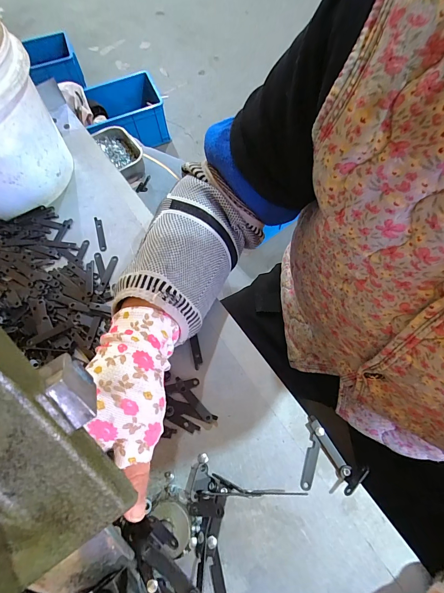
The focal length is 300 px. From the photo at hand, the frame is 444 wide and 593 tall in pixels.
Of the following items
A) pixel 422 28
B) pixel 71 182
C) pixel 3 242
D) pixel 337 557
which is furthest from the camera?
pixel 71 182

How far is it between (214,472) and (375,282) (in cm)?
21.1

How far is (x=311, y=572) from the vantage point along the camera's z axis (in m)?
0.24

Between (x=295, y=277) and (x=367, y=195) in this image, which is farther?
(x=295, y=277)

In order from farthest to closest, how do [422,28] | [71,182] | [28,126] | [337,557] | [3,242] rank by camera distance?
[71,182] > [3,242] > [28,126] > [337,557] > [422,28]

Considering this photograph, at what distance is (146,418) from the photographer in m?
0.20

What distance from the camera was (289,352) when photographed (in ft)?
1.46

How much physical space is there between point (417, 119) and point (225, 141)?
0.559ft

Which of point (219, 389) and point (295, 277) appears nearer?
point (219, 389)

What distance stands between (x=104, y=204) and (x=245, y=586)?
1.410 ft

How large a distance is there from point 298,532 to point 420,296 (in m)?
0.21

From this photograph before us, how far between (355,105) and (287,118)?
61 millimetres

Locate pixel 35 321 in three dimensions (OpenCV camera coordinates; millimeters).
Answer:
(-205, 27, 333)

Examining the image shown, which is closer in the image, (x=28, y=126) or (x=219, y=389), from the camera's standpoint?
(x=219, y=389)

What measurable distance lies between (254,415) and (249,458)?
36 millimetres

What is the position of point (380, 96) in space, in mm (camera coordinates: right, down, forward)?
(89, -113, 170)

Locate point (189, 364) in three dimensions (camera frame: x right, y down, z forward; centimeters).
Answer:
(-3.3, 7.0, 31.1)

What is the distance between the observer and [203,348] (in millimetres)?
317

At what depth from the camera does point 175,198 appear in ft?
0.99

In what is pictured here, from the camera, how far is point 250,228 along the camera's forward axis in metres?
0.32

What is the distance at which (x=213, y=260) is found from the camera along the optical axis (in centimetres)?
28.9

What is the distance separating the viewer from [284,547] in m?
0.25

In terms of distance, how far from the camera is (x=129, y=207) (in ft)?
1.33
